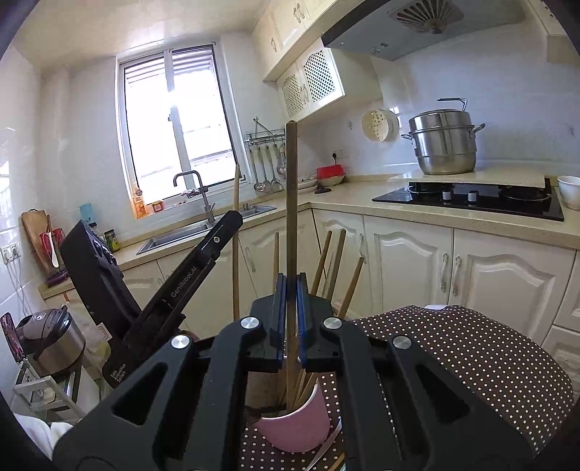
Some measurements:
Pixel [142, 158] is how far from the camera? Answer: 135.8 cm
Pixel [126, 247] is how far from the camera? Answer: 124.9 cm
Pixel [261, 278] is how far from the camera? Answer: 113.8 cm
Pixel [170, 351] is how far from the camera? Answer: 5.6 cm
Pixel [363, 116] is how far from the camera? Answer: 127.6 cm
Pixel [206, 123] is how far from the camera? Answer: 153.1 cm
